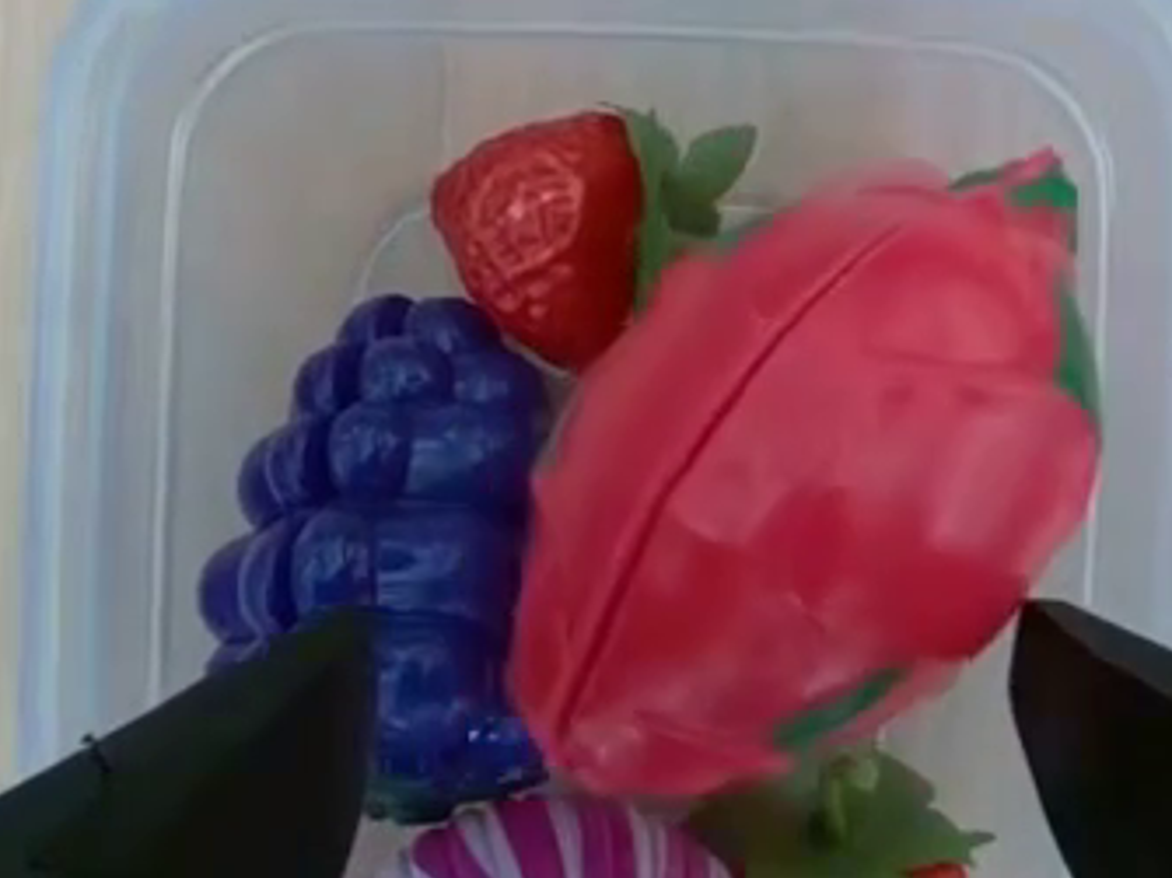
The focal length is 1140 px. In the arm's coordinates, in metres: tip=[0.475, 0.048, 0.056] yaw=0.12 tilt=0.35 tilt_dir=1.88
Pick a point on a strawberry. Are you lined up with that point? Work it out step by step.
Strawberry: at (551, 225)
Going straight down, the gripper lands at: (691, 647)
Error right in the image ≈ -0.017 m
Error up in the image ≈ 0.046 m
Image right, in the arm's axes = (cos(yaw), sin(yaw)) = (cos(0.12), sin(0.12)) = (0.993, 0.120)
Image up, in the arm's axes = (-sin(yaw), cos(yaw)) = (-0.120, 0.993)
Move = error right × image right + error up × image up = -0.017 × (0.993, 0.120) + 0.046 × (-0.120, 0.993) = (-0.022, 0.044) m
New position = tip + move = (0.475, 0.048) + (-0.022, 0.044) = (0.453, 0.092) m
Distance to move = √((-0.022)² + 0.044²) = 0.049 m
Lined up (within 0.02 m)? 0.049 ≥ 0.02, so no
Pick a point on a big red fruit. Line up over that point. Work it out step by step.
Big red fruit: at (806, 487)
Going straight down, the gripper lands at: (691, 647)
Error right in the image ≈ 0.009 m
Error up in the image ≈ 0.016 m
Image right, in the arm's axes = (cos(yaw), sin(yaw)) = (cos(0.12), sin(0.12)) = (0.993, 0.120)
Image up, in the arm's axes = (-sin(yaw), cos(yaw)) = (-0.120, 0.993)
Move = error right × image right + error up × image up = 0.009 × (0.993, 0.120) + 0.016 × (-0.120, 0.993) = (0.007, 0.017) m
New position = tip + move = (0.475, 0.048) + (0.007, 0.017) = (0.482, 0.065) m
Distance to move = √(0.007² + 0.017²) = 0.018 m
Lined up already (within 0.02 m)? 0.018 < 0.02, so yes
